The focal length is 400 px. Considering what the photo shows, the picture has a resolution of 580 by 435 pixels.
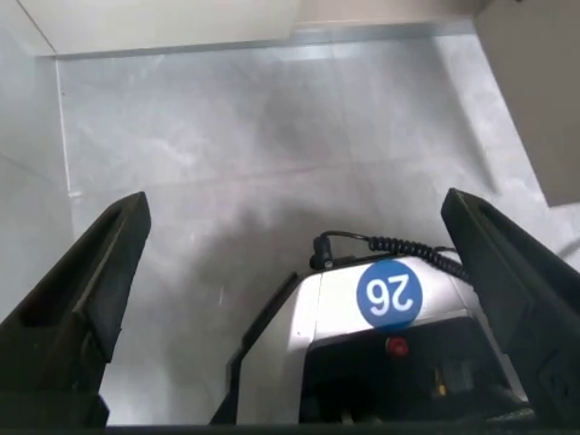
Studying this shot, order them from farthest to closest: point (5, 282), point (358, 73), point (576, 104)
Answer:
point (358, 73) → point (576, 104) → point (5, 282)

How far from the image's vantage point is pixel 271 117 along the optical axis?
81.7cm

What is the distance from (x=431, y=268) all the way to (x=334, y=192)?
30.3 centimetres

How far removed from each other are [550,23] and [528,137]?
7.71 inches

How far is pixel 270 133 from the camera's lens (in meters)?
0.81

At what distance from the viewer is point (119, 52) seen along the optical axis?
755 millimetres

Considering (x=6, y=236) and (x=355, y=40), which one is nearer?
(x=6, y=236)

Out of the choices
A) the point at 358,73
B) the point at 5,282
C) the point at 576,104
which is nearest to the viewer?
the point at 5,282

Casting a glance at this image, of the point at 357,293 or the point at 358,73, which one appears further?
the point at 358,73

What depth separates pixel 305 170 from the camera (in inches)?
32.22

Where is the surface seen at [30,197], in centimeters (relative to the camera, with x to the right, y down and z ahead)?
(-38.9, -3.0, 56.7)

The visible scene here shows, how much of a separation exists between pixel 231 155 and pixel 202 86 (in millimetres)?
153

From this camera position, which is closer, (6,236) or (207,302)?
(6,236)

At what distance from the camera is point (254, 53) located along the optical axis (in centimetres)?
82.6

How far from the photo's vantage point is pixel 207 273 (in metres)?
0.75

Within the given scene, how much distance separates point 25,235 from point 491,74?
1008 mm

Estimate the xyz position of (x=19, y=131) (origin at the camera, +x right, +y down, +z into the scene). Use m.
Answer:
(-0.401, -0.129, 0.561)

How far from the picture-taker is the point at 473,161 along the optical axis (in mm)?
909

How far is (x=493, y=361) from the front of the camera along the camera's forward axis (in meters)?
0.56

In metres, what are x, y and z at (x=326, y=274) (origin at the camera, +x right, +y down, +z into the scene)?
(0.050, 0.078, 0.540)

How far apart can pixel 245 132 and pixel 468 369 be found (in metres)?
0.57

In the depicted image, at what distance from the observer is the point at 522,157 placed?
93.9cm

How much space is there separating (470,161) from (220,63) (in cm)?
59.1
